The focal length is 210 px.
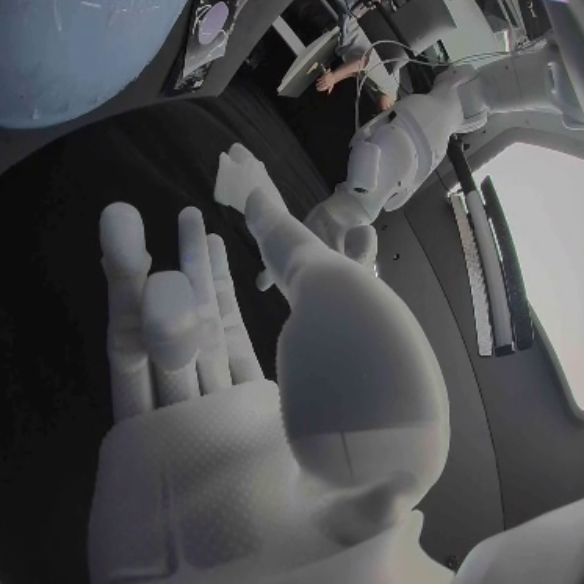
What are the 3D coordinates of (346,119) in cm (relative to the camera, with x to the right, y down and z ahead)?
(73.4, -175.2, 231.1)

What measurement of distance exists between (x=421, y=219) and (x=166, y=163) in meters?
2.424

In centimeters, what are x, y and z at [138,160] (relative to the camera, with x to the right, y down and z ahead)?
(-54.0, -37.8, 56.5)

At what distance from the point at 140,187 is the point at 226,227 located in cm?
37.6

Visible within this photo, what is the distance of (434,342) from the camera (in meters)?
1.349

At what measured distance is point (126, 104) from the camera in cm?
25.2

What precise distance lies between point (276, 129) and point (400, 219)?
5.486ft

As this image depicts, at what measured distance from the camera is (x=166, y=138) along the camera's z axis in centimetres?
70.1

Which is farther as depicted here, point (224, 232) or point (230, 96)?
point (230, 96)

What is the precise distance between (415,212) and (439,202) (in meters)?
0.301

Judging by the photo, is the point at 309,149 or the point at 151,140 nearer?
the point at 151,140

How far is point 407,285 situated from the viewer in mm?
1795

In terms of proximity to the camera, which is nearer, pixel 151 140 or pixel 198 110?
pixel 151 140

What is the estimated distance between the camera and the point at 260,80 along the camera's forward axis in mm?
2088

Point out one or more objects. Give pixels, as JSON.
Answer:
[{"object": "balloon", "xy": [77, 7]}, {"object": "mask", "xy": [255, 207]}]

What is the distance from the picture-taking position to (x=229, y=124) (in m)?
1.169

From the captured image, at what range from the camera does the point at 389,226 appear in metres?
2.447

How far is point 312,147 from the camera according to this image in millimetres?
2558
